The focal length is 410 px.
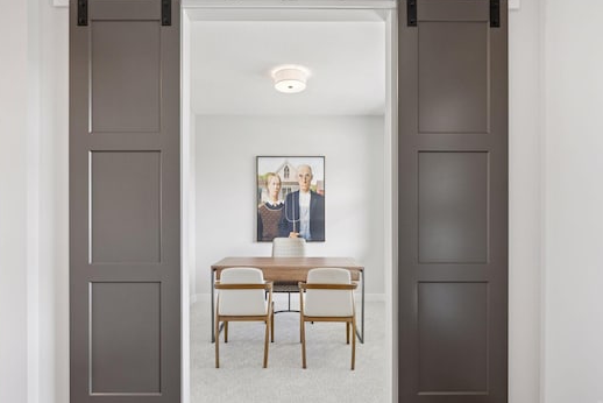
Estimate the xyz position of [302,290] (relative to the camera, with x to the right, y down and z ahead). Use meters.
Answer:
(0.00, 0.77, 3.55)

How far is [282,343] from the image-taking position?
391 cm

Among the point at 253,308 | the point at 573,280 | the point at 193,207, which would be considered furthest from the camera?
the point at 193,207

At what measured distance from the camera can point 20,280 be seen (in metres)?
1.99

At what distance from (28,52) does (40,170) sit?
1.91ft

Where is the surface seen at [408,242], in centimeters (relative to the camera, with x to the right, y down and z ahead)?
(54, 21, 211)

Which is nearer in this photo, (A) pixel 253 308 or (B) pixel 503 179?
(B) pixel 503 179

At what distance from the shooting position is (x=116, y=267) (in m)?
2.07

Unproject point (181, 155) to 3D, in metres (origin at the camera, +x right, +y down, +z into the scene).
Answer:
(-0.62, -0.24, 2.12)

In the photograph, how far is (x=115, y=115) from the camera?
2106 millimetres

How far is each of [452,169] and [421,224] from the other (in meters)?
0.32

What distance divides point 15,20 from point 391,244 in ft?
7.23

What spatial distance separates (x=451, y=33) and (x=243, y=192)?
13.3 feet

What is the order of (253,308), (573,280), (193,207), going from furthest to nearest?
(193,207)
(253,308)
(573,280)

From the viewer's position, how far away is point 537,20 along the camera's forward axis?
2.22m

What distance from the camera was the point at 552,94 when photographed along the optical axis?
2.12 m

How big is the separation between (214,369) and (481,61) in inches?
109

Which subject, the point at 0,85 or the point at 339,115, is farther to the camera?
the point at 339,115

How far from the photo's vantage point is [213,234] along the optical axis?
5785mm

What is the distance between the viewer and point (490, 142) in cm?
215

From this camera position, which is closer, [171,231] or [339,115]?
[171,231]

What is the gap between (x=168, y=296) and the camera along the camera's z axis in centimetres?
207

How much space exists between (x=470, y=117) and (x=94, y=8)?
200 cm
